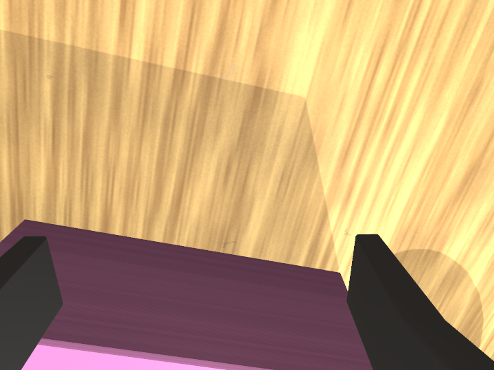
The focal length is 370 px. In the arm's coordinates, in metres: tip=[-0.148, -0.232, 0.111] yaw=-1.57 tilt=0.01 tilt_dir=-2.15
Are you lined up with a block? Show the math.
Block: at (187, 308)
Where the gripper would land: (215, 185)
Gap right in the picture: about -0.009 m
Gap up in the picture: about -0.029 m
Picture right, in the arm's axes = (cos(yaw), sin(yaw)) = (cos(-1.57), sin(-1.57)) = (0.001, -1.000)
Picture up, in the arm's axes = (-sin(yaw), cos(yaw)) = (1.000, 0.001)
Move = gap right * picture right + gap up * picture up = -0.009 * (0.001, -1.000) + (-0.029) * (1.000, 0.001) = (-0.029, 0.009) m
Goal = tip + move = (-0.148, -0.232) + (-0.029, 0.009) = (-0.177, -0.223) m
Length of the move = sqrt((-0.029)^2 + 0.009^2) = 0.030 m
Lined up (within 0.02 m)? 0.030 >= 0.02, so no
